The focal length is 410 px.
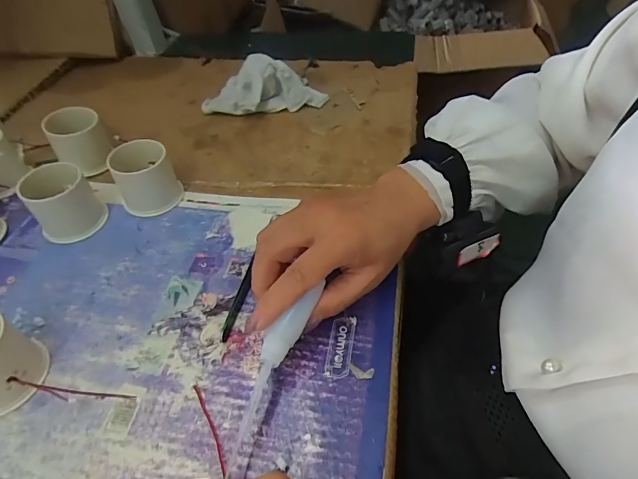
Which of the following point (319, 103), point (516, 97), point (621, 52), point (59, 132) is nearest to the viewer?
point (621, 52)

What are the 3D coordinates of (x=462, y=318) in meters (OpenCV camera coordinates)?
(0.115, 0.063, 0.325)

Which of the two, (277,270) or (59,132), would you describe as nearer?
(277,270)

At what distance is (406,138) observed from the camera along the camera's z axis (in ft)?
1.440

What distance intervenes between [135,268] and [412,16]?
1.575 meters

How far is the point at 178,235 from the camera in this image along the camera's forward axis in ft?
1.191

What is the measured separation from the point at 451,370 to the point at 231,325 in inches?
6.23

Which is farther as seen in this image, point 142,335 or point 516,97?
point 516,97

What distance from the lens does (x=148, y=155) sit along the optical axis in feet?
1.260

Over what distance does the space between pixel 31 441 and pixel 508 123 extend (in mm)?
405

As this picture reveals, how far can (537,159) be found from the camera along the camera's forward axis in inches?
13.08

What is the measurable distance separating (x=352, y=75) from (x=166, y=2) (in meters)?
0.755

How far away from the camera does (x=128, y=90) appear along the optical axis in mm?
537

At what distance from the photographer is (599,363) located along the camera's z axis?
0.196 metres

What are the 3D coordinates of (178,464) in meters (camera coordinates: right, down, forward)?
(-0.082, 0.132, 0.237)

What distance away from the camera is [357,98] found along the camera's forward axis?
510 millimetres

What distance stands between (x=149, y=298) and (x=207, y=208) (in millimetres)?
105

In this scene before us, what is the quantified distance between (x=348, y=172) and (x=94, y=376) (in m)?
0.277

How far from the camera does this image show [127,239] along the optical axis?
363mm

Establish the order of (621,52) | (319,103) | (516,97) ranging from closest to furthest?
(621,52)
(516,97)
(319,103)

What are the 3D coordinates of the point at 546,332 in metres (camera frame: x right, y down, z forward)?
(0.129, 0.053, 0.230)

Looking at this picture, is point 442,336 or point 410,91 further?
point 410,91

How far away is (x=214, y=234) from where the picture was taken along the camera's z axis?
0.361m
